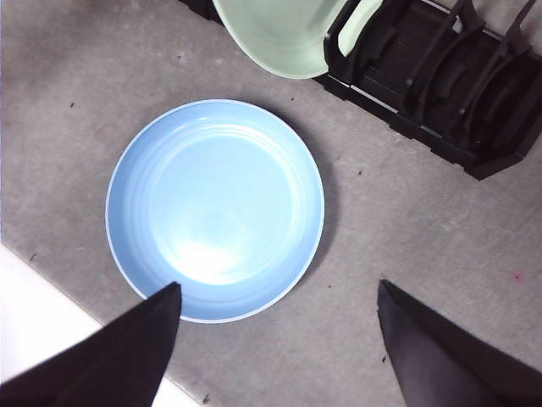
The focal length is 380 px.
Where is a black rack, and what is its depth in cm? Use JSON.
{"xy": [439, 84], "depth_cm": 33.4}
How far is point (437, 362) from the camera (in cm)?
8.3
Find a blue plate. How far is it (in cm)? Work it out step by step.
Location: (217, 209)
Edge pixels: (119, 158), (311, 262)
Span in the image = sqrt((311 - 119)^2 + (262 - 158)^2) = 218 px
Real span: about 19.8 cm
Depth = focal length * real span / span in the image = 380 * 19.8 / 218 = 34.5 cm
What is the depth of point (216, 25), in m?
0.39
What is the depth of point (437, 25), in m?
0.34
